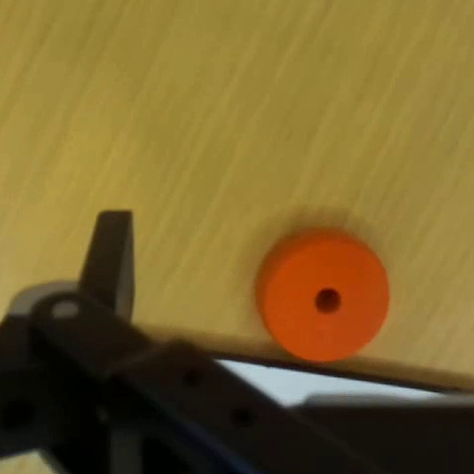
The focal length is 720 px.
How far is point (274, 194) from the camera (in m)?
0.203
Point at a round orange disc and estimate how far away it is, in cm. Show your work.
Location: (303, 319)
Edge pixels: (254, 294), (389, 294)
Size in pixels = 389 − 254 = 135 px
Actual size ≈ 3.7 cm
Distance from the camera = focal length × actual size ÷ size in pixels = 720 × 3.7 ÷ 135 = 19.7 cm
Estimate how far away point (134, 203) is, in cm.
20.0
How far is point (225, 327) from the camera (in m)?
0.210
